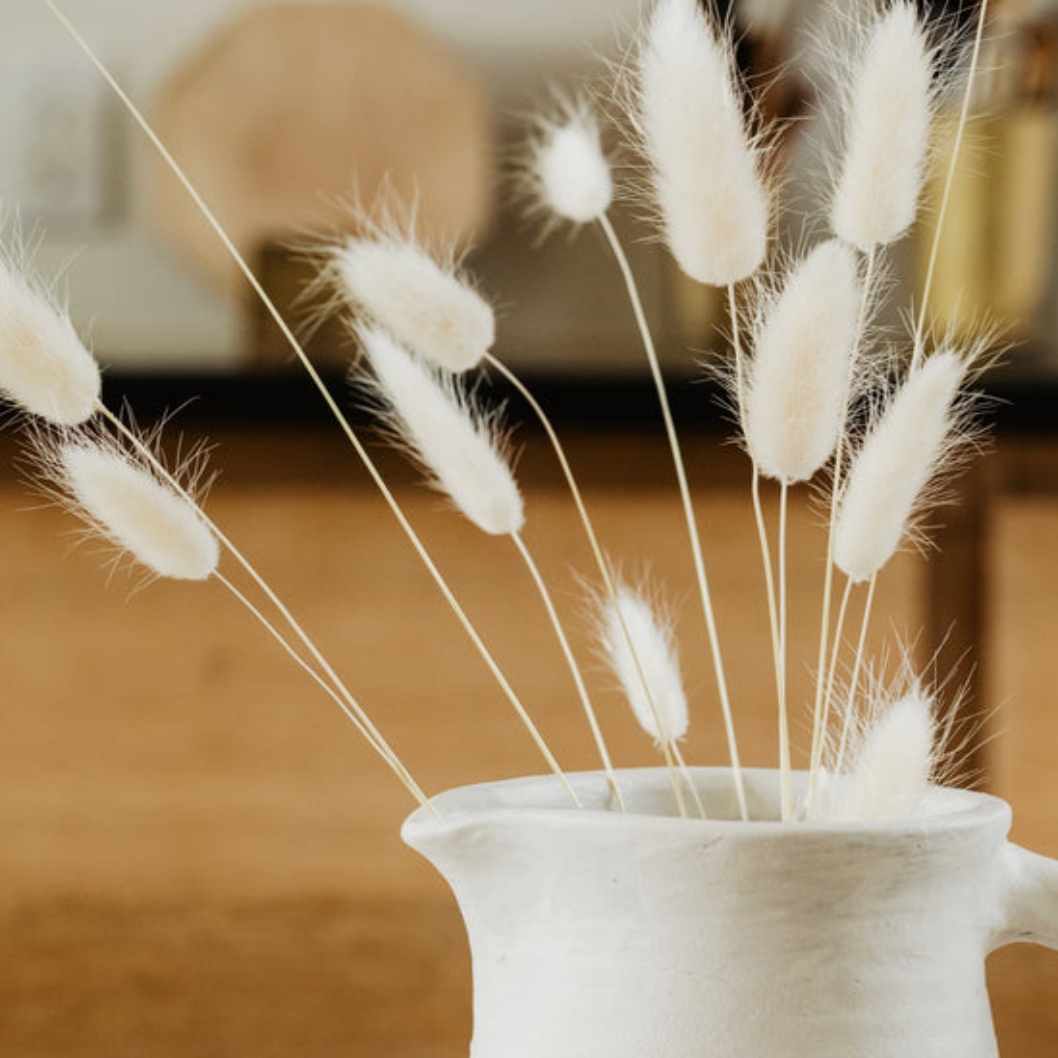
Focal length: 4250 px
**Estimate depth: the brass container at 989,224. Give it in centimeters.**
203.9

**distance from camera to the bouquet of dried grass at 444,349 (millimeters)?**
1002

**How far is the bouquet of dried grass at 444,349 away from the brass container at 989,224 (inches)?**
41.7

